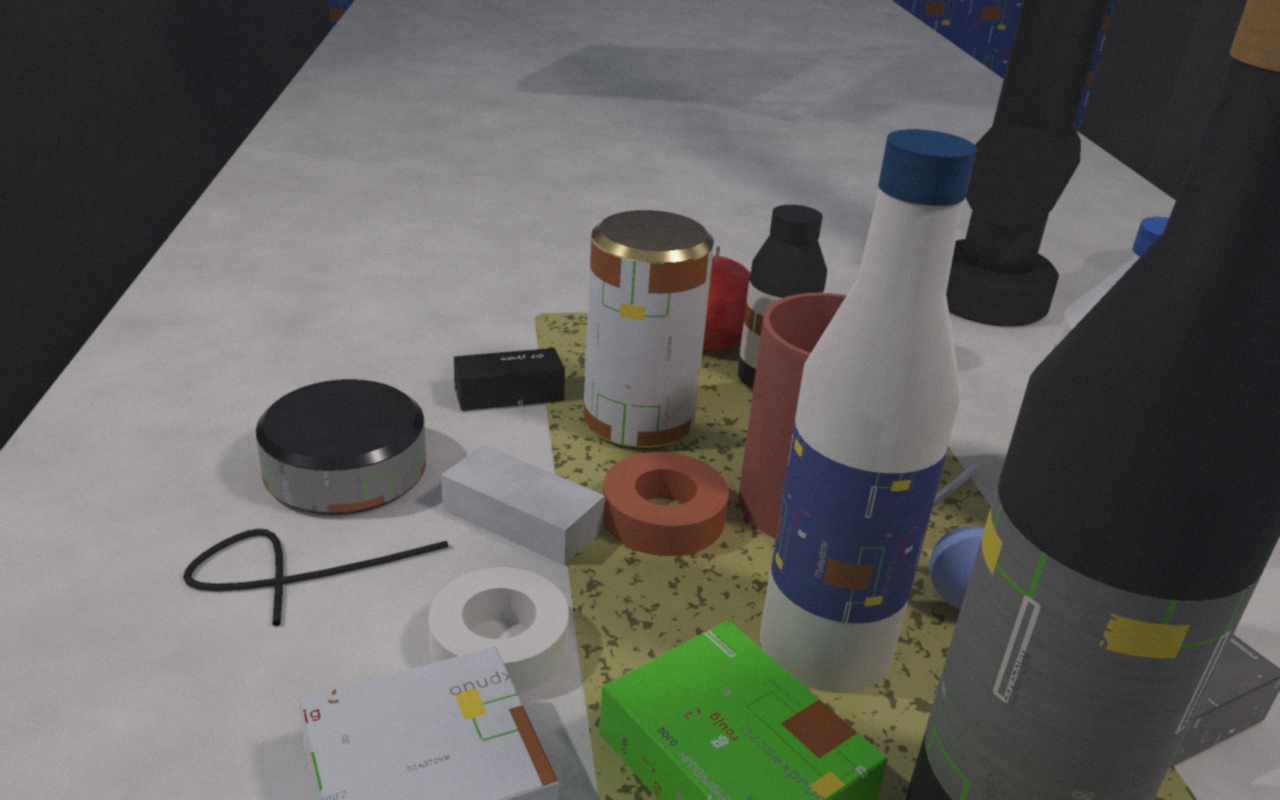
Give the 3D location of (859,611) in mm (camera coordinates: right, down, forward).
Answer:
(89, 86, 428)

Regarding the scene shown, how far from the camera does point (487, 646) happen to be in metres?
0.436

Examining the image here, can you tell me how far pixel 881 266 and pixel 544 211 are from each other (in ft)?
1.889

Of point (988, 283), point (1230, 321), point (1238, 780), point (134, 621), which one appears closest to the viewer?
point (1230, 321)

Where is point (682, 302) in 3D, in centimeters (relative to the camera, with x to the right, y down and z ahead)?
(2.2, -5.1, 55.5)

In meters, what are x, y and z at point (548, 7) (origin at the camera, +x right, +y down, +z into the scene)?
(-0.143, -0.614, 1.650)

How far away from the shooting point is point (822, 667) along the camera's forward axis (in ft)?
1.461

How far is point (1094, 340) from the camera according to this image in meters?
0.285

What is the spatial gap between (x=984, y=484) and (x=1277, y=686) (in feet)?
0.609

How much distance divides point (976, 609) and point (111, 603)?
369 millimetres

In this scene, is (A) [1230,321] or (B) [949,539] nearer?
(A) [1230,321]

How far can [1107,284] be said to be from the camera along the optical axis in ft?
1.636

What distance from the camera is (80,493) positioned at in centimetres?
53.6

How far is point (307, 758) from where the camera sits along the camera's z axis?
1.318 ft

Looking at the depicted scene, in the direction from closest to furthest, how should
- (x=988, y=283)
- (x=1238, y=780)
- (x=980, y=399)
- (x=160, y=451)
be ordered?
(x=1238, y=780)
(x=160, y=451)
(x=980, y=399)
(x=988, y=283)

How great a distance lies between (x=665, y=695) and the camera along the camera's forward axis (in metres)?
0.406

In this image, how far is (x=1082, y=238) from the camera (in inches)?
36.90

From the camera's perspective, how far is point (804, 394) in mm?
404

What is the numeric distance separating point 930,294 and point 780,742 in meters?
0.173

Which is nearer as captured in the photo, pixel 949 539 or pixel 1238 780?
pixel 1238 780

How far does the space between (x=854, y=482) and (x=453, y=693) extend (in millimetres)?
171
